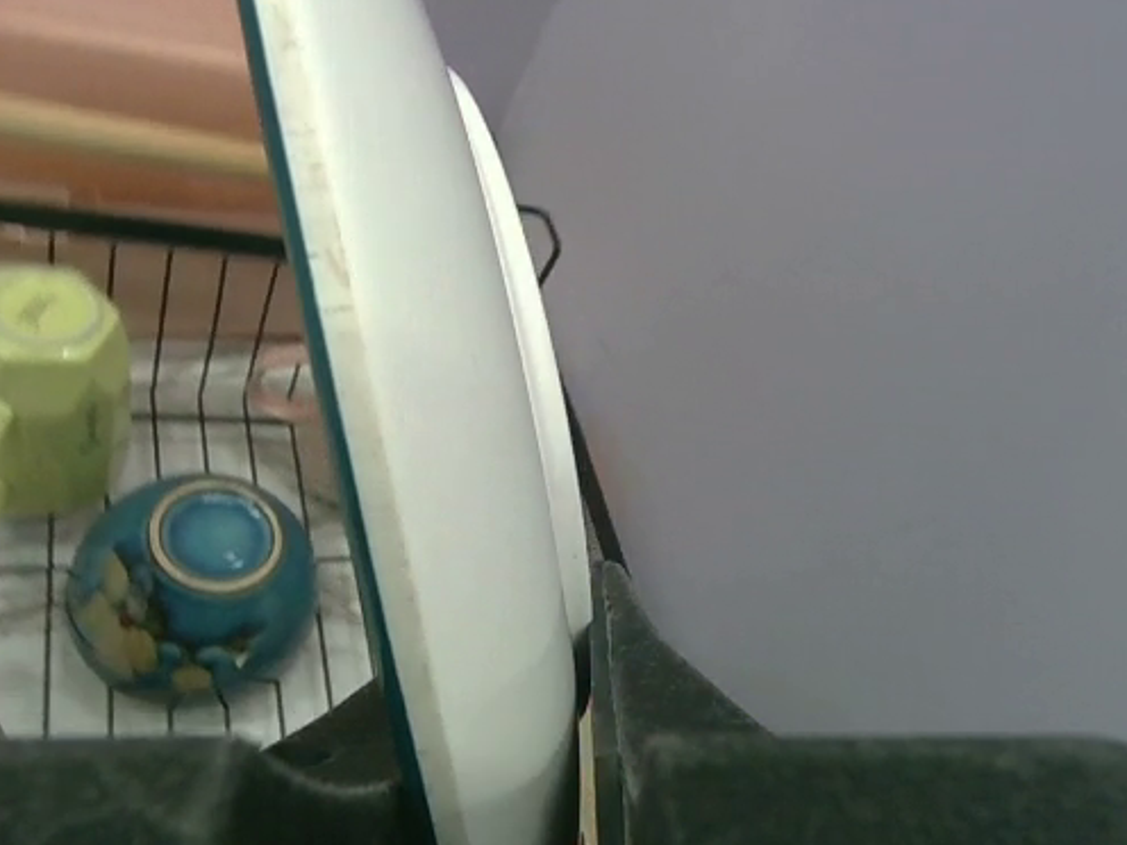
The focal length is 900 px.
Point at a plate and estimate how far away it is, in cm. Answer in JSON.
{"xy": [421, 385], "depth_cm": 7.3}
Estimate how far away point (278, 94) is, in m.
0.065
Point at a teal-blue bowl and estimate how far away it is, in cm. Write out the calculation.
Position in the image: (189, 584)
Endpoints: (175, 479), (205, 695)
Apparent span = sqrt((205 - 175)^2 + (695 - 479)^2) = 218 px
Actual span ≈ 10.4 cm
Depth = focal length * actual span / apparent span = 900 * 10.4 / 218 = 42.9 cm
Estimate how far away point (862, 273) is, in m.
0.457
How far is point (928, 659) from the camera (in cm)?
42.7
